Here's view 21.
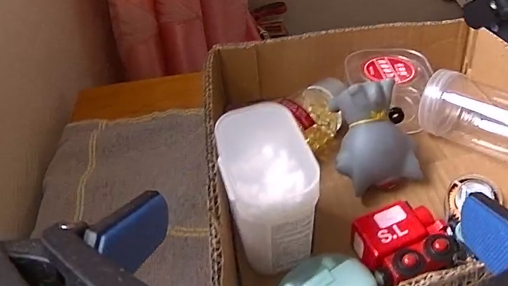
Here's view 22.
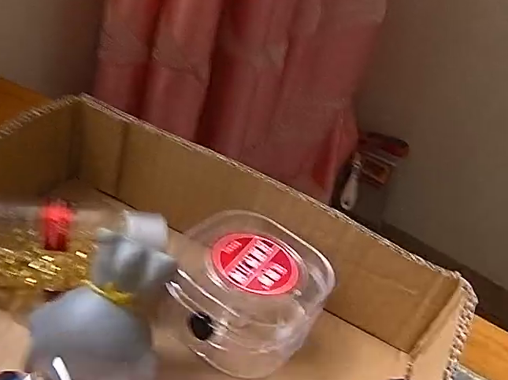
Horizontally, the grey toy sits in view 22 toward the left.
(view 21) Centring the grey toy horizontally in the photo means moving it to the left.
